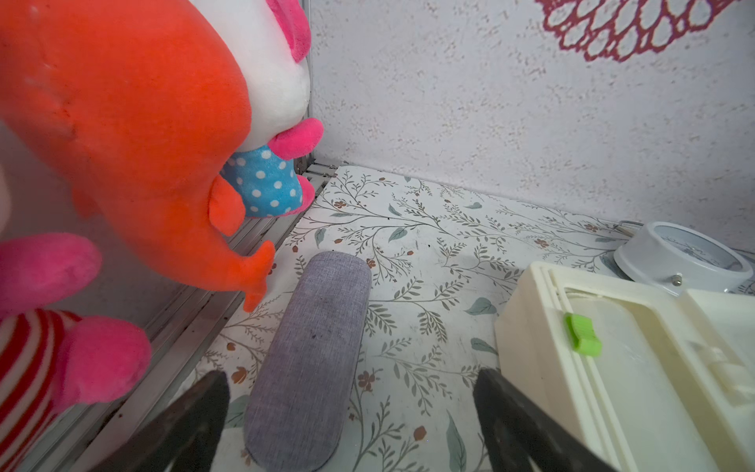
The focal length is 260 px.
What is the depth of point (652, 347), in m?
0.157
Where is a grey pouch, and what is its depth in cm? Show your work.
Location: (304, 360)
Opposite edges: (268, 349), (353, 379)
Size in pixels = sqrt((353 - 268)^2 + (379 - 349)^2) = 90 px
Physical size: about 6.0 cm
Depth = focal length * physical size / size in pixels = 260 * 6.0 / 90 = 17.3 cm
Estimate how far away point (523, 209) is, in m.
0.385
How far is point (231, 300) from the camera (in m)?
0.249
